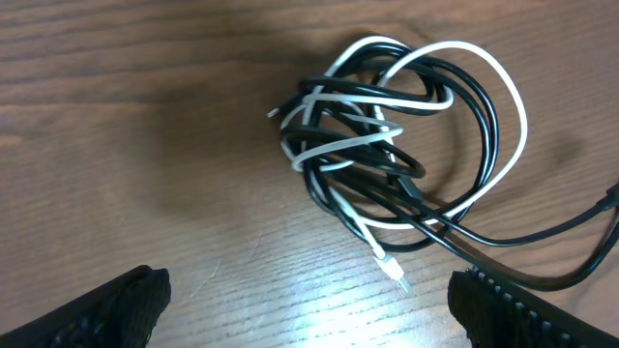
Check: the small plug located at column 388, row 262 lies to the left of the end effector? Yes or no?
No
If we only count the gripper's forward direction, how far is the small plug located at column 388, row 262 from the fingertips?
The small plug located at column 388, row 262: 5.6 cm.
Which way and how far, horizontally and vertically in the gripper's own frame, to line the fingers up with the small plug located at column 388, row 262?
It's 4.1 cm right and 4.1 cm down.
